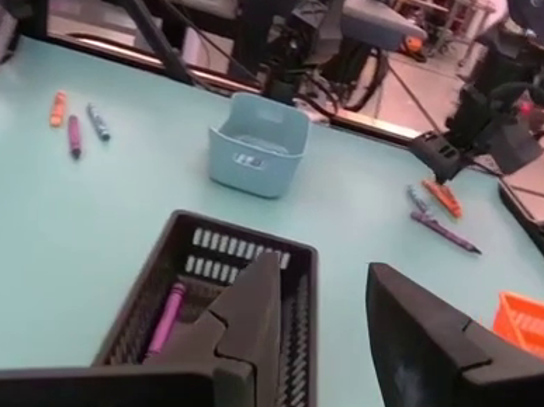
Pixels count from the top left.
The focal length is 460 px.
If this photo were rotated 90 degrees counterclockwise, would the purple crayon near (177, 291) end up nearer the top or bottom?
bottom

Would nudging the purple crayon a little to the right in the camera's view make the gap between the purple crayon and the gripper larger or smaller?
smaller

